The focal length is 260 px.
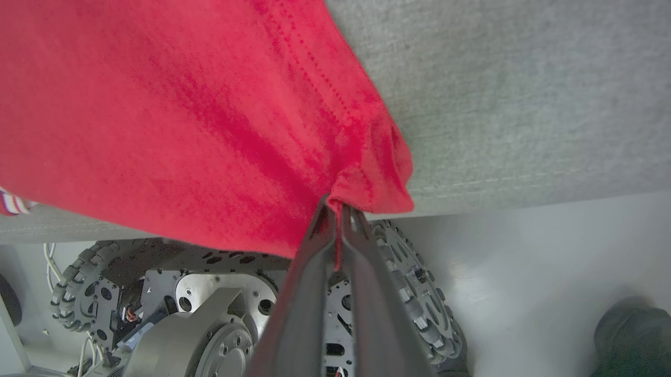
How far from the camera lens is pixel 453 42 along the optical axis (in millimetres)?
80

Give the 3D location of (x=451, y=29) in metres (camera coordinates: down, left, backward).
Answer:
(-0.049, -0.036, -0.078)

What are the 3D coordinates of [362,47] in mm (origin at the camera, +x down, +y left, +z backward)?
(-43, -9, -79)

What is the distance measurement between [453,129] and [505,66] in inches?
0.95

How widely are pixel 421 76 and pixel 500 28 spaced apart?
26 millimetres

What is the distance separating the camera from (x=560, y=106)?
0.081 meters

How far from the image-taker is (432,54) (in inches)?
3.23

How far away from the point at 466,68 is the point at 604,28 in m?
0.040

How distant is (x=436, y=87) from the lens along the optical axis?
8.6cm

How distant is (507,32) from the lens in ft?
0.250

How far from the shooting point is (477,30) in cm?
7.7

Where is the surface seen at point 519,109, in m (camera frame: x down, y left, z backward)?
(-0.026, -0.062, -0.084)

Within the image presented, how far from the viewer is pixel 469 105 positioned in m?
0.086

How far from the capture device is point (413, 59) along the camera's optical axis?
0.084 metres

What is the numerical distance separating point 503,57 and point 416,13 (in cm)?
3.1

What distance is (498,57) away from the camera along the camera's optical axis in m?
0.079
